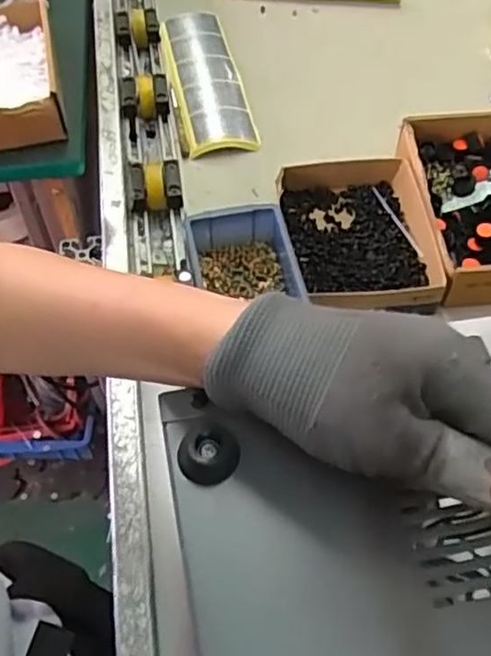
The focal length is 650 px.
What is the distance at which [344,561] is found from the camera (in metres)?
0.270

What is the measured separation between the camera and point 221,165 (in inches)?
29.12

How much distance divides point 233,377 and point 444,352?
75 millimetres

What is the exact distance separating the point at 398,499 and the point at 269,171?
52.1 centimetres

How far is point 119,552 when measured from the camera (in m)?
0.418

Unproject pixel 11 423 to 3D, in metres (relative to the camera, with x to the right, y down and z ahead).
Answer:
(-0.405, 0.163, 1.142)

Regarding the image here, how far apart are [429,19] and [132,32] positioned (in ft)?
1.465

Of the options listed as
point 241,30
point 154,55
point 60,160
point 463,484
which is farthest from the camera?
point 241,30

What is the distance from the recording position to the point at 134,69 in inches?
30.76

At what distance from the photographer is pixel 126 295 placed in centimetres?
29.5

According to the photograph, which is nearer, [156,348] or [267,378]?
[267,378]

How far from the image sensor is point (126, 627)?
397 mm

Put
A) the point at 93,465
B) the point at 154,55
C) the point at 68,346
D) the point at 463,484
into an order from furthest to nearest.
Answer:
the point at 93,465 > the point at 154,55 > the point at 68,346 > the point at 463,484

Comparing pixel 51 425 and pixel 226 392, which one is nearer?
pixel 226 392

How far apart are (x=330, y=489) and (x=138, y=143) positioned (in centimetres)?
53.8

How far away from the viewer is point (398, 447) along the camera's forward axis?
0.731 feet

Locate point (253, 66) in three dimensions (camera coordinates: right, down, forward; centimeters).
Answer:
(1.3, -40.9, 99.3)

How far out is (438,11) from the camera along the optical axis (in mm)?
942

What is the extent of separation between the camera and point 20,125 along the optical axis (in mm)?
603

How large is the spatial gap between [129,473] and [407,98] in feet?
2.590

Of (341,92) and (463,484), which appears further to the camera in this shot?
(341,92)

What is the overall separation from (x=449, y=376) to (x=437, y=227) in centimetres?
43.5

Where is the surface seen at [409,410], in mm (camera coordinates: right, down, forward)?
(56, 28, 226)
